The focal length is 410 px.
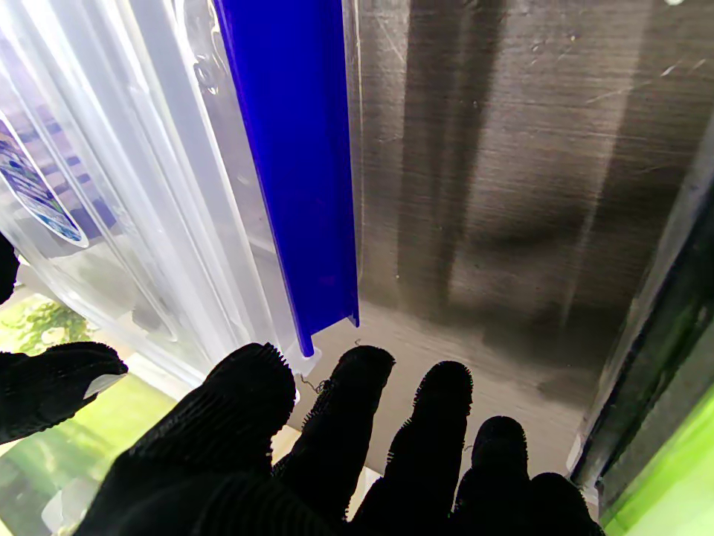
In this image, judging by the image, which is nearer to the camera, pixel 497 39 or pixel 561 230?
pixel 497 39

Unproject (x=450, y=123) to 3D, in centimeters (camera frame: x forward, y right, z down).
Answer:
(11.5, 2.6, -4.0)

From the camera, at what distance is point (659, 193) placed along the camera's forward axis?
95mm

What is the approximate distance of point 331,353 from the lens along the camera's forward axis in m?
0.225

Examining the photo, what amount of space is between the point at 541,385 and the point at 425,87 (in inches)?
4.82

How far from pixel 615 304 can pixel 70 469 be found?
493 millimetres

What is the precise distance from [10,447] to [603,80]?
59.7 cm

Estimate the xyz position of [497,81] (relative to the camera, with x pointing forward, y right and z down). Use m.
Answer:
(0.101, 0.035, -0.046)

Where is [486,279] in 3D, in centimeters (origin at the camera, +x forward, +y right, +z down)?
(14.3, 4.6, 0.4)

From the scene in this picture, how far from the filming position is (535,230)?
4.73 inches

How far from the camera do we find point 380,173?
139 millimetres

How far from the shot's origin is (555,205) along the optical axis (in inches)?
4.41

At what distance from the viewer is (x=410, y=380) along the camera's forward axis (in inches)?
8.40

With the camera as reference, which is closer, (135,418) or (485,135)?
(485,135)

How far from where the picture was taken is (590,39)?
0.280 ft

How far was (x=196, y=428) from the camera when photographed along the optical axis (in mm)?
70

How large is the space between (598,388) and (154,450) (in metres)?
0.144

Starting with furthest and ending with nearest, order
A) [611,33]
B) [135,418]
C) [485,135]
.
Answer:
1. [135,418]
2. [485,135]
3. [611,33]

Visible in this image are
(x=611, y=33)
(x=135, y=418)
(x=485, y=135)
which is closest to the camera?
(x=611, y=33)

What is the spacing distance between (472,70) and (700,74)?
0.048 metres

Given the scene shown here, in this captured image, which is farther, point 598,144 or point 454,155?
point 454,155

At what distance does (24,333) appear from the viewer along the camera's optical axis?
24.01 inches

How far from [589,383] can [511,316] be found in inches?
1.52
